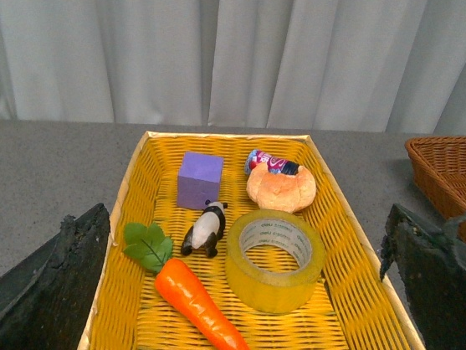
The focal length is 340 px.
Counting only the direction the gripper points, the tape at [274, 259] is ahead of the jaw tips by 0.22m.
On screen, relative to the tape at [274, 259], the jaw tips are higher.
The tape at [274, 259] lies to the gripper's right.
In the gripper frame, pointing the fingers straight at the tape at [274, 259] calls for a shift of 0.07m to the right and 0.27m down.
